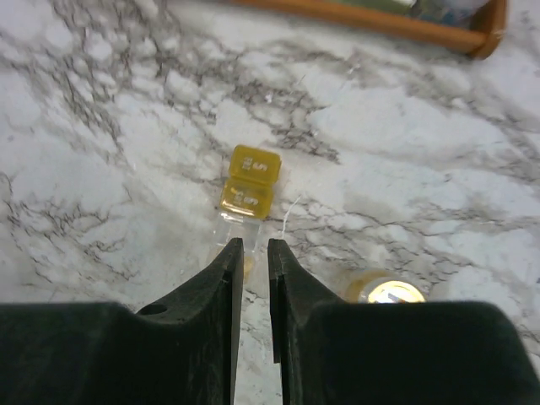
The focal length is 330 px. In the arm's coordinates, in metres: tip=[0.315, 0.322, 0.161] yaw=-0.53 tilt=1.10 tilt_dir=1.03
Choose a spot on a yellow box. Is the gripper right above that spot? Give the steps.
Yellow box: pixel (251, 164)
Going straight down, the gripper lands at: (257, 260)
Error right in the picture ≈ -0.005 m
Error up in the picture ≈ 0.078 m
Picture right, in the arm's axes = (cos(yaw), sin(yaw)) = (cos(-0.53), sin(-0.53)) = (0.863, -0.506)
Picture up, in the arm's axes = (-sin(yaw), cos(yaw)) = (0.506, 0.863)
Move = error right × picture right + error up × picture up = -0.005 × (0.863, -0.506) + 0.078 × (0.506, 0.863) = (0.035, 0.070) m
New position = tip + move = (0.315, 0.322) + (0.035, 0.070) = (0.350, 0.392) m
Distance to move = √(0.035² + 0.070²) = 0.078 m
Lined up (within 0.02 m)? 0.078 ≥ 0.02, so no
